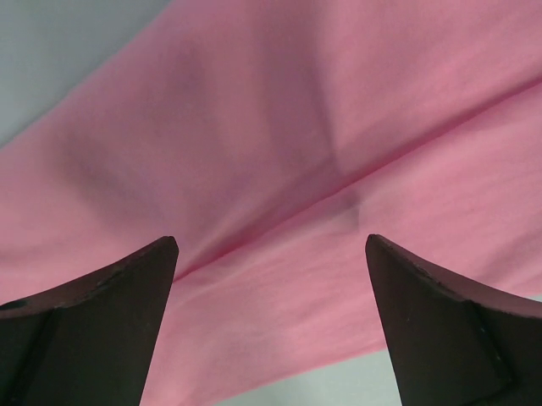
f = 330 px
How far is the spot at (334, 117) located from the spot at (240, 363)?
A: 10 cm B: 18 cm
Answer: B
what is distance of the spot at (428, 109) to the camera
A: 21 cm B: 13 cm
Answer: B
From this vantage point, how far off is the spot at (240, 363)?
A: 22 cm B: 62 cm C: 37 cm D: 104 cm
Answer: A
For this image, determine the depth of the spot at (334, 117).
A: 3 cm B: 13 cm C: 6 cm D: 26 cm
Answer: B
